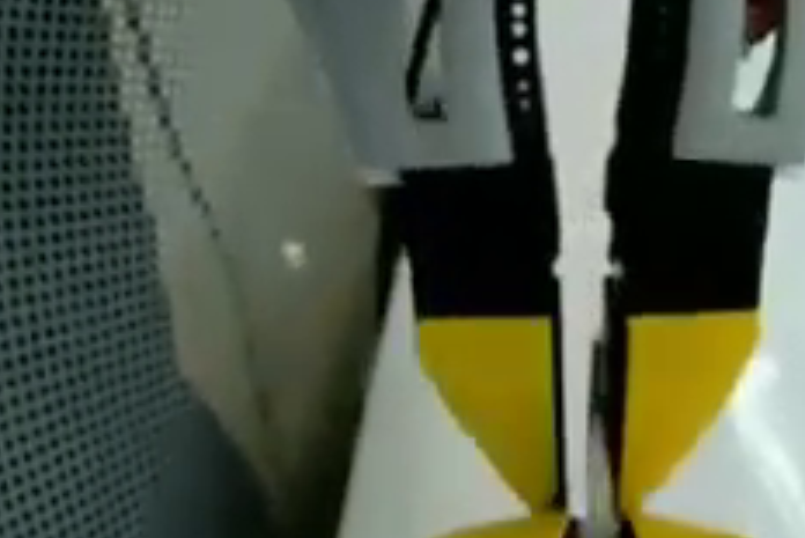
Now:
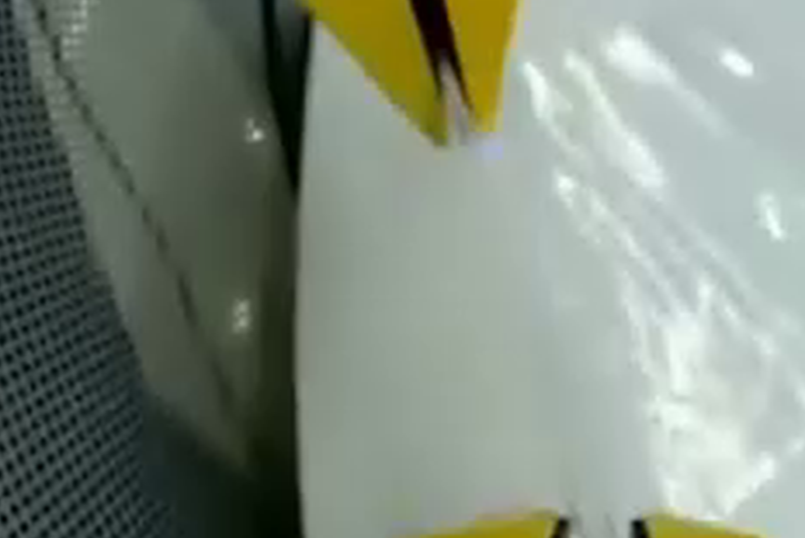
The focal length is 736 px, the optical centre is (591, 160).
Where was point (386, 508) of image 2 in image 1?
out of view
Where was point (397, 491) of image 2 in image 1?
out of view
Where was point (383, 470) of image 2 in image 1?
out of view
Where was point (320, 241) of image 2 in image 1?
[394, 409]
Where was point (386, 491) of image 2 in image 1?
out of view
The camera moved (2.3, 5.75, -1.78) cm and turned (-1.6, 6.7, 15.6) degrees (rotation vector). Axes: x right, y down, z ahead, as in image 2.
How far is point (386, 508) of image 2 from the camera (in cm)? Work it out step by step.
In image 1: out of view, so can't triangulate
Estimated depth ≈ 16.2 cm
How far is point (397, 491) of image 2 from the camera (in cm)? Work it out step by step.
In image 1: out of view, so can't triangulate
Estimated depth ≈ 16.6 cm
